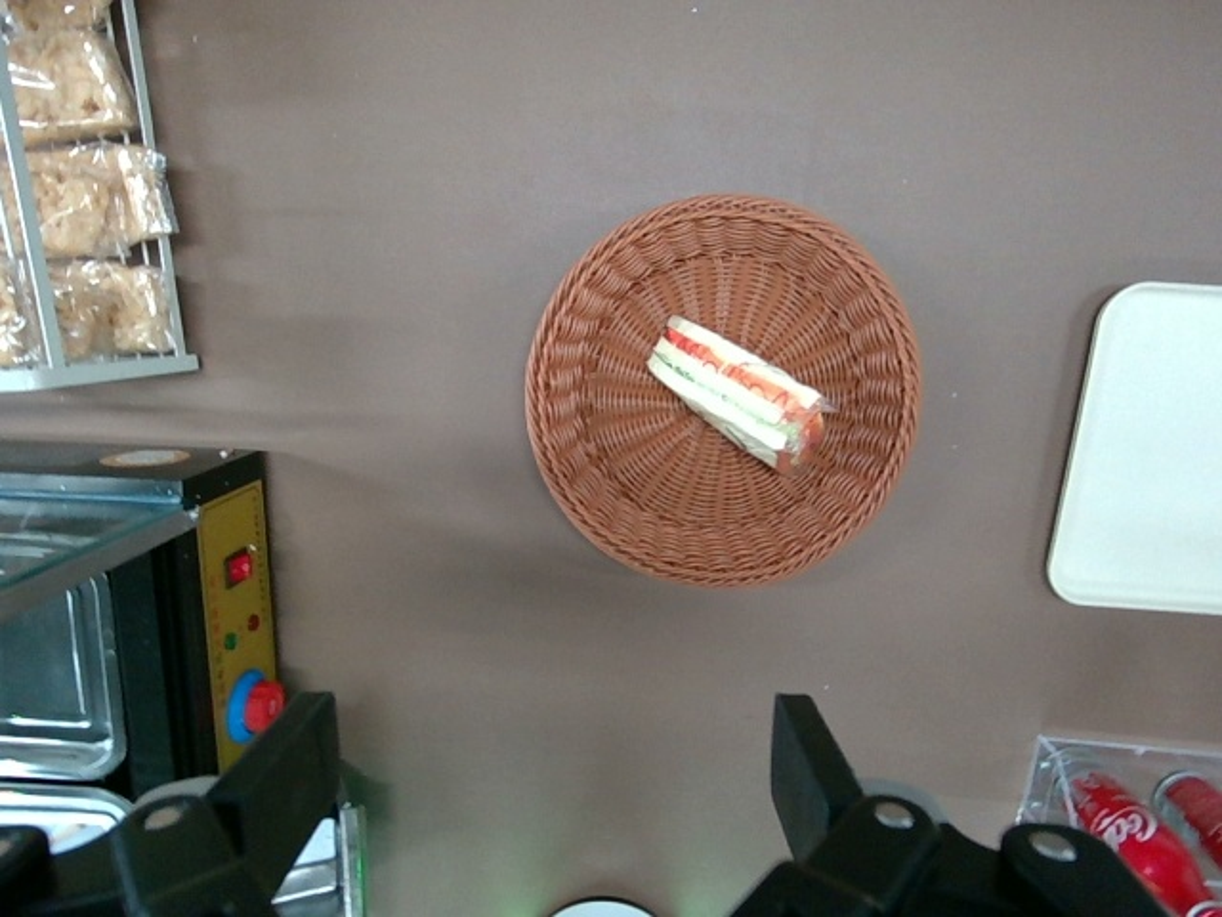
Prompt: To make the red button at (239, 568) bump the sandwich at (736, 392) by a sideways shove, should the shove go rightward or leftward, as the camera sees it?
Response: rightward

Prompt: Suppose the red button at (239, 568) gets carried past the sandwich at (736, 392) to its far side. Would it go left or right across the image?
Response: right

